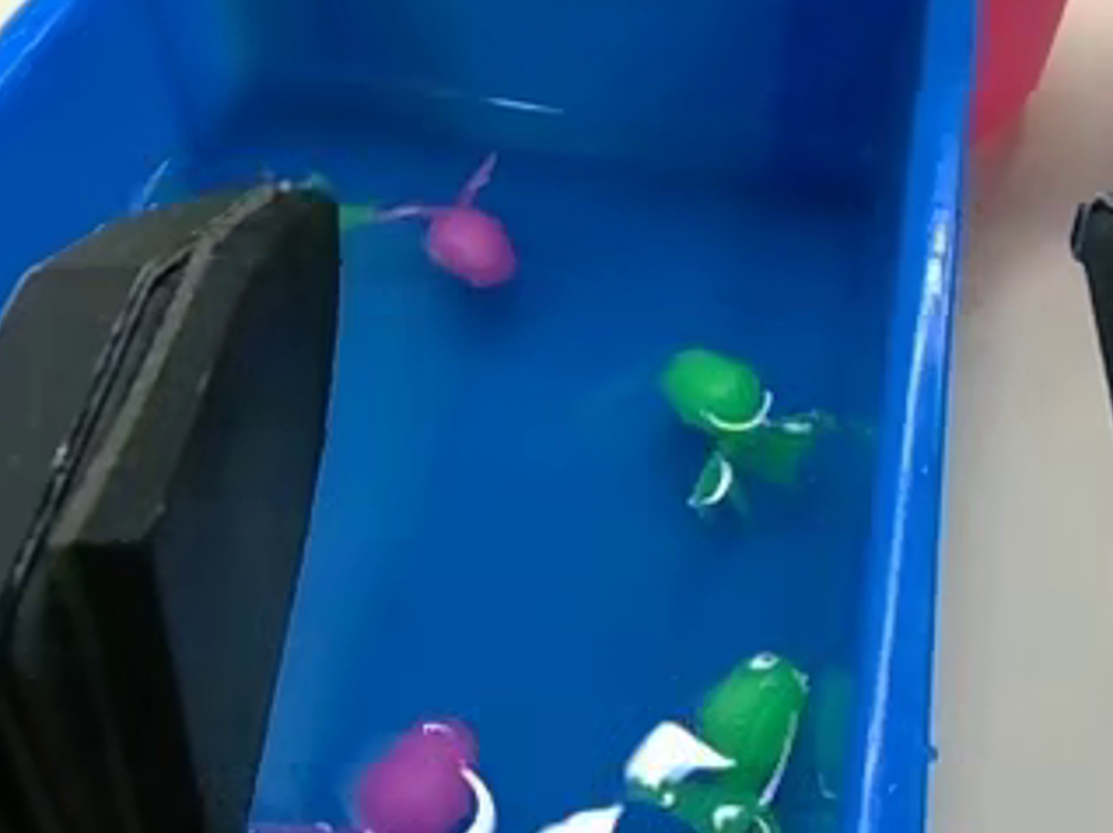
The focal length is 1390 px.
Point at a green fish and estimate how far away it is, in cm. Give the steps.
Position in the image: (712, 390)
Edges: (673, 408), (793, 481)
Apparent span = sqrt((793 - 673)^2 + (481 - 408)^2) = 140 px
True span ≈ 2.8 cm
Distance = focal length * true span / apparent span = 1390 * 2.8 / 140 = 27.8 cm
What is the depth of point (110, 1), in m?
0.31
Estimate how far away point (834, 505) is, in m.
0.27
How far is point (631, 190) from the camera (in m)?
0.34
